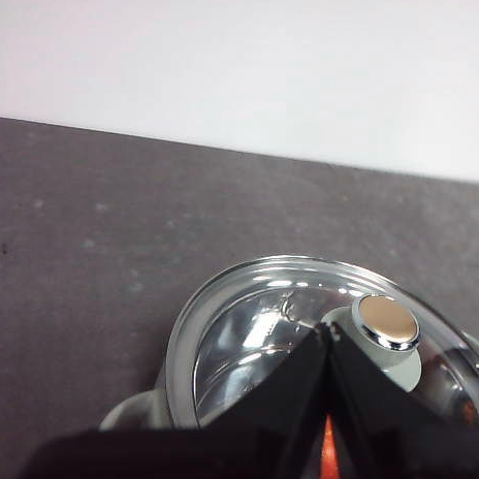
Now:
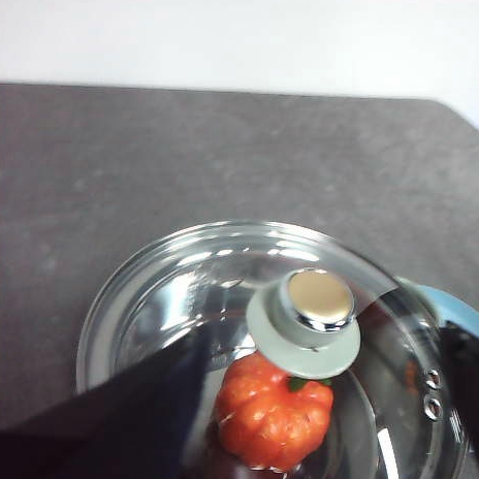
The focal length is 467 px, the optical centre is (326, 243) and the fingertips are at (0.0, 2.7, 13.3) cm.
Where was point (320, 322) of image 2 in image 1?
[386, 340]
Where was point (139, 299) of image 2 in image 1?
[224, 309]
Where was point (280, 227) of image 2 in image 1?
[351, 268]
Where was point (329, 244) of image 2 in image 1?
[394, 289]
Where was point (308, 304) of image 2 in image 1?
[377, 323]
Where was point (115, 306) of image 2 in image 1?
[204, 313]
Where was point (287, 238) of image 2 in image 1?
[356, 280]
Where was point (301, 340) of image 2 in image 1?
[370, 355]
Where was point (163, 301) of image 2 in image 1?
[244, 321]
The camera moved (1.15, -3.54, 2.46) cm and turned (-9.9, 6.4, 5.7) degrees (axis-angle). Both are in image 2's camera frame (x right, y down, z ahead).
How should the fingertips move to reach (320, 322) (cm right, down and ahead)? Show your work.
In image 1: (386, 340)
Lens distortion: small
Without the rotation = (386, 340) rotated by (9.9, -6.4, -5.7) degrees = (338, 254)
Parallax in y = 254 - 322 = -68 px
Pixels from centre = 254 - 243 = 11 px
Depth = (focal length · move down - pixels from centre · move ahead) / parallax = (467 · (-3.54) - 11 · 2.46) / (-68) = (-1653.18 - 27.06) / (-68) = -1680.24 / (-68) = 24.7 cm
Right of the camera = (x - centre x) · depth / focal length = (320 - 326) · 24.7 / 467 = -0.3 cm
Down from the camera = (y - centre y) · depth / focal length = (322 - 243) · 24.7 / 467 = 4.2 cm
From the fingertips = (right, down, depth) - fingertips = (-0.3, 4.2, 24.7) - (0.0, 2.7, 13.3) = (-0.3, 1.5, 11.4) cm
Between the fingers? no
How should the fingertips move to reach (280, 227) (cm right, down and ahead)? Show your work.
In image 1: (351, 268)
Lens distortion: small
Without the rotation = (351, 268) rotated by (9.9, -6.4, -5.7) degrees = (297, 187)
Parallax in y = 187 - 227 = -40 px
Pixels from centre = 187 - 243 = -56 px
Depth = (focal length · move down - pixels from centre · move ahead) / parallax = (467 · (-3.54) - (-56) · 2.46) / (-40) = (-1653.18 - (-137.76)) / (-40) = -1515.42 / (-40) = 37.9 cm
Right of the camera = (x - centre x) · depth / focal length = (280 - 326) · 37.9 / 467 = -3.7 cm
Down from the camera = (y - centre y) · depth / focal length = (227 - 243) · 37.9 / 467 = -1.3 cm
From the fingertips = (right, down, depth) - fingertips = (-3.7, -1.3, 37.9) - (0.0, 2.7, 13.3) = (-3.7, -4.0, 24.6) cm
Between the fingers? no
